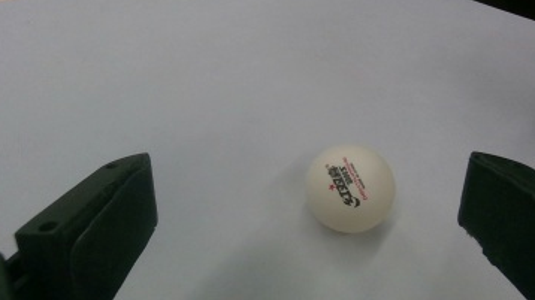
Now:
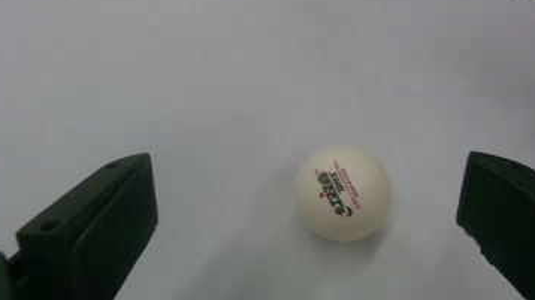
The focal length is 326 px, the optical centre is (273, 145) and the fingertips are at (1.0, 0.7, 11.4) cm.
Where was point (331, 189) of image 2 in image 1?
[341, 181]
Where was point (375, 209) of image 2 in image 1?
[381, 201]
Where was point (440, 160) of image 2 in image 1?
[440, 163]
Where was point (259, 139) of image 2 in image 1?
[268, 142]
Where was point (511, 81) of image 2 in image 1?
[508, 92]
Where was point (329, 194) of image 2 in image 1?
[339, 186]
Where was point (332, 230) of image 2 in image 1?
[340, 221]
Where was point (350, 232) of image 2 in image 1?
[357, 222]
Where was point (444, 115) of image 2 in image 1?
[444, 122]
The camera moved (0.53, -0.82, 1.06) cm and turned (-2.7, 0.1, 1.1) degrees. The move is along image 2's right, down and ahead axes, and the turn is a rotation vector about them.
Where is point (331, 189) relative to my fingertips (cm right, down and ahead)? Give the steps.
In image 1: (341, 181)
Lens distortion: small
Corrected for the turn = (341, 181) rotated by (2.7, -0.1, -1.1) degrees = (341, 164)
Disparity in y = 164 − 189 = -25 px
Pixels from centre = 164 − 145 = 19 px
Depth = (focal length × move down − pixels from centre × move ahead) ÷ disparity = (326 × (-0.82) − 19 × 1.06) ÷ (-25) = (-267.32 − 20.14) ÷ (-25) = -287.46 ÷ (-25) = 11.5 cm
Right of the camera = (x − centre x) × depth ÷ focal length = (331 − 273) × 11.5 ÷ 326 = 2.0 cm
Down from the camera = (y − centre y) × depth ÷ focal length = (189 − 145) × 11.5 ÷ 326 = 1.6 cm
Offset = (right, down, depth) − fingertips = (2.0, 1.6, 11.5) − (1.0, 0.7, 11.4) = (1.0, 0.9, 0.1) cm
Between the fingers? yes
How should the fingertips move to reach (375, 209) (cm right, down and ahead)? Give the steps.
In image 1: (381, 201)
Lens distortion: small
Corrected for the turn = (381, 201) rotated by (2.7, -0.1, -1.1) degrees = (381, 183)
Disparity in y = 183 − 209 = -26 px
Pixels from centre = 183 − 145 = 38 px
Depth = (focal length × move down − pixels from centre × move ahead) ÷ disparity = (326 × (-0.82) − 38 × 1.06) ÷ (-26) = (-267.32 − 40.28) ÷ (-26) = -307.6 ÷ (-26) = 11.8 cm
Right of the camera = (x − centre x) × depth ÷ focal length = (375 − 273) × 11.8 ÷ 326 = 3.7 cm
Down from the camera = (y − centre y) × depth ÷ focal length = (209 − 145) × 11.8 ÷ 326 = 2.3 cm
Offset = (right, down, depth) − fingertips = (3.7, 2.3, 11.8) − (1.0, 0.7, 11.4) = (2.7, 1.6, 0.4) cm
Between the fingers? maybe
